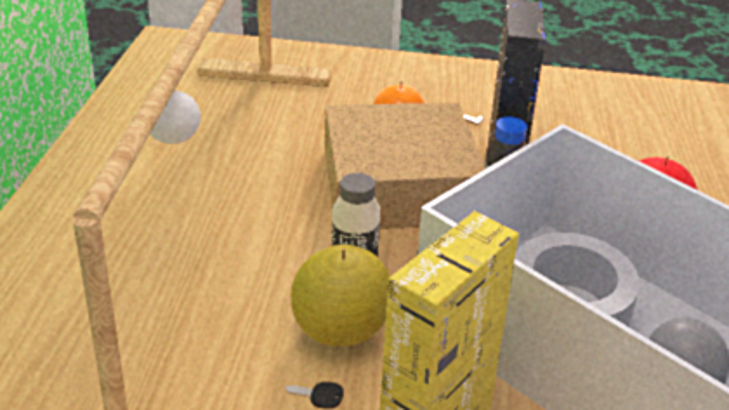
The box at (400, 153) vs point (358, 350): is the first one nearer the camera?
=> no
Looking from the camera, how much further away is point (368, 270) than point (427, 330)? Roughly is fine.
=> 171 millimetres
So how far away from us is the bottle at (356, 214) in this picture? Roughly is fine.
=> 778 millimetres
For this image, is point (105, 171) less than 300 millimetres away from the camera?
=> no
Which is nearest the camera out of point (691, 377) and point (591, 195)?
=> point (691, 377)
